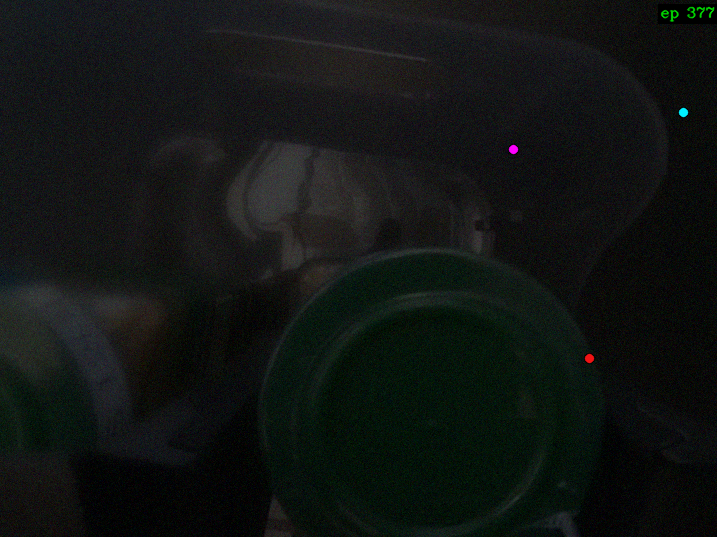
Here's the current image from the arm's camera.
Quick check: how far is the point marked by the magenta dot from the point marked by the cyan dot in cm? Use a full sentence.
From the point marked by the magenta dot to the point marked by the cyan dot it is 6.3 centimetres.

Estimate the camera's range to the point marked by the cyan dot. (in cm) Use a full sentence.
From the viewpoint of this photo, the point marked by the cyan dot is 17.4 centimetres away.

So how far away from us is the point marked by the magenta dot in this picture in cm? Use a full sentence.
The distance between the lens and the point marked by the magenta dot is 17.2 centimetres.

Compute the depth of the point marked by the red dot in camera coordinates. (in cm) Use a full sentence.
In this image, the depth of the point marked by the red dot is roughly 6.3 centimetres.

